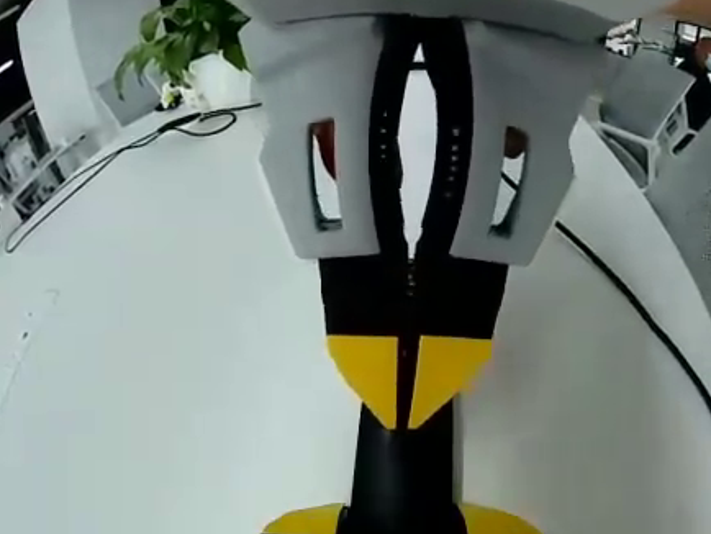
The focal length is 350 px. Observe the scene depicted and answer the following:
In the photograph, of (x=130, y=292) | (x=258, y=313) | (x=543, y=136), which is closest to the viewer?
(x=543, y=136)

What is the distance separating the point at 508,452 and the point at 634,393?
0.080 m

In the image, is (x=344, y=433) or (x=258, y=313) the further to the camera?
(x=258, y=313)

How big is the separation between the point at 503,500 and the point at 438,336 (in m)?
0.085

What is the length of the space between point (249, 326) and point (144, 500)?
114 mm

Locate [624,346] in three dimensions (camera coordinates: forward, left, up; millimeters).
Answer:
(145, -147, -38)

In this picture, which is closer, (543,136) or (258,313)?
(543,136)

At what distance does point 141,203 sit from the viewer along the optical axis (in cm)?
34.8

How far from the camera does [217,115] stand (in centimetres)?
60.4

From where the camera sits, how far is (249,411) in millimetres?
152

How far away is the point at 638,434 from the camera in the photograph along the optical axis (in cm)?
11.0

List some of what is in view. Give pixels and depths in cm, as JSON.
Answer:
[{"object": "white table", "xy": [141, 436], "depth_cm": 14.8}, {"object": "black remote", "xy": [403, 487], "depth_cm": 10.7}]

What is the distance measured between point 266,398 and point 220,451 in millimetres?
35

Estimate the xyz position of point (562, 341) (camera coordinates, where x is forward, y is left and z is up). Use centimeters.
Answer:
(15.4, -10.7, -3.6)

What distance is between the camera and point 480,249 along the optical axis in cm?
7.8

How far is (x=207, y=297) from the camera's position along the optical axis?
0.691 feet

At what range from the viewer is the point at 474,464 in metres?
0.120

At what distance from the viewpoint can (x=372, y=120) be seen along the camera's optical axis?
0.224 ft
